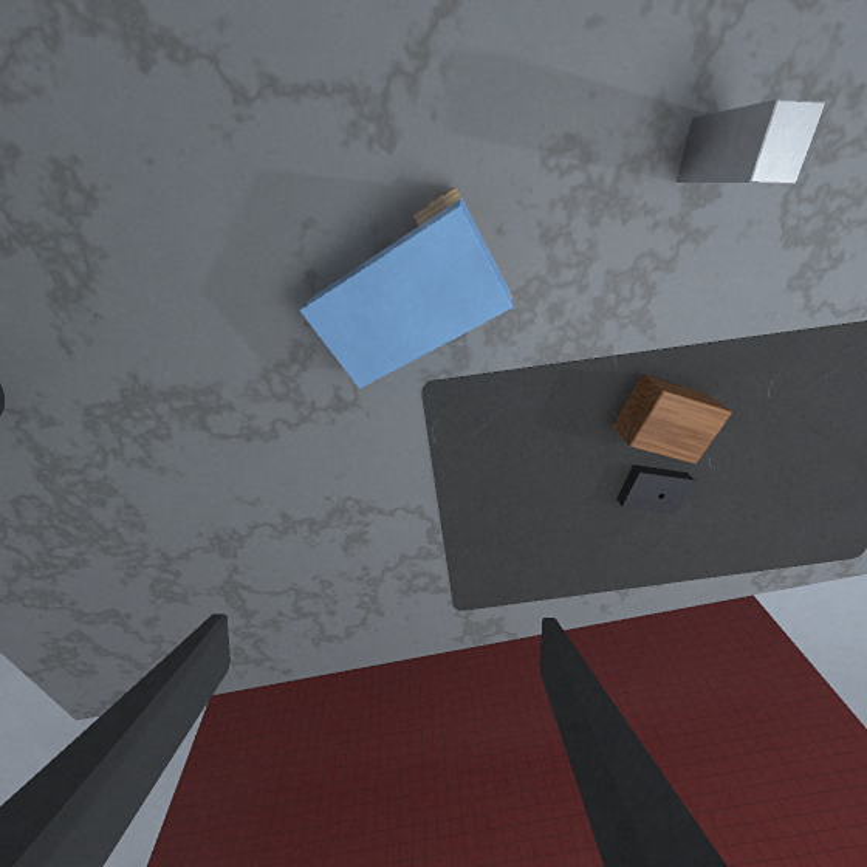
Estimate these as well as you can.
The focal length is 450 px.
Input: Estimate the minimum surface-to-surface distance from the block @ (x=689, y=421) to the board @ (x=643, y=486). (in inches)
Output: 1.3
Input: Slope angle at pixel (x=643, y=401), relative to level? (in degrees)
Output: 90
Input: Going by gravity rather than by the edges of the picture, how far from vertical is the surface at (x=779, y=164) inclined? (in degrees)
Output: 90
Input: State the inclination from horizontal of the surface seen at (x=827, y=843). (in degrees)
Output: 90
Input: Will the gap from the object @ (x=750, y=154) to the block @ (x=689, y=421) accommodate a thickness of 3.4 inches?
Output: Yes.
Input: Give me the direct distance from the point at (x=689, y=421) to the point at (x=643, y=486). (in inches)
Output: 3.7
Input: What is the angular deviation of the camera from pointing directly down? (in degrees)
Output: 30
